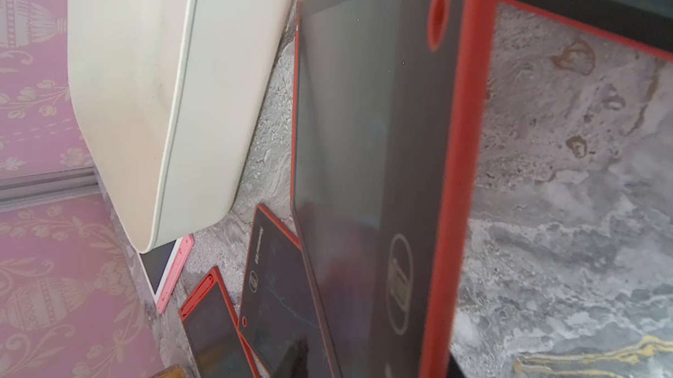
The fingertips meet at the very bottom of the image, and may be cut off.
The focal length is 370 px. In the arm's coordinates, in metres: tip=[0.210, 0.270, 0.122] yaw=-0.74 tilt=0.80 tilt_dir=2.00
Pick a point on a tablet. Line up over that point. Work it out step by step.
Tablet: pixel (278, 313)
Spot straight below the gripper: (530, 232)
Error right in the picture: about -0.199 m
Error up in the picture: about -0.122 m
Picture right, in the arm's axes = (cos(yaw), sin(yaw)) = (cos(-0.74), sin(-0.74)) = (0.738, -0.674)
Picture up, in the arm's axes = (-sin(yaw), cos(yaw)) = (0.674, 0.738)
Move = error right * picture right + error up * picture up = -0.199 * (0.738, -0.674) + (-0.122) * (0.674, 0.738) = (-0.229, 0.044) m
New position = tip + move = (0.210, 0.270) + (-0.229, 0.044) = (-0.019, 0.314) m
Distance to move = sqrt((-0.229)^2 + 0.044^2) = 0.233 m
Lined up to begin with (within 0.02 m)? 0.233 >= 0.02, so no
